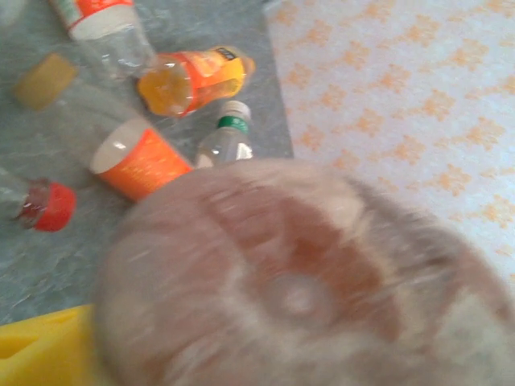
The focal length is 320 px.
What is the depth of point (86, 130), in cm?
24.4
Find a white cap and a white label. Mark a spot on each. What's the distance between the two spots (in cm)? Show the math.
White cap: at (233, 106), depth ≈ 40.5 cm
White label: at (244, 150), depth ≈ 36.7 cm
Difference across the image ≈ 6.4 cm
Depth difference = 40.5 - 36.7 = 3.8 cm
Straight-line distance = sqrt(difference across the image^2 + depth difference^2) = sqrt(6.4^2 + 3.8^2) = 7.4 cm
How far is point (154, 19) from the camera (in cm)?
35.8
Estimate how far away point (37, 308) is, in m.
0.208
